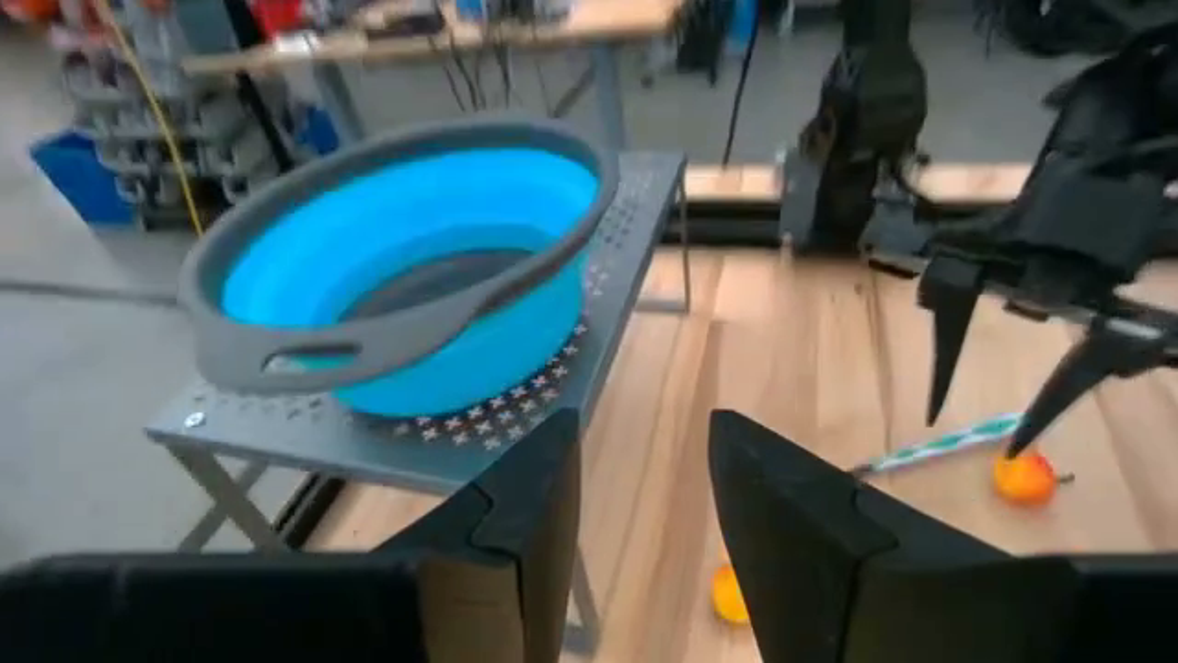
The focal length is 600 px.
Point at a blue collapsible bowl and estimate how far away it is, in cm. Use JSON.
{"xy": [387, 273], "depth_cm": 35.3}
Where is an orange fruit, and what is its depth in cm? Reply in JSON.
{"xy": [1024, 476], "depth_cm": 35.8}
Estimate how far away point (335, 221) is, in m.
0.338
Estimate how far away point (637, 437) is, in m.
0.452
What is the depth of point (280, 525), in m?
0.417
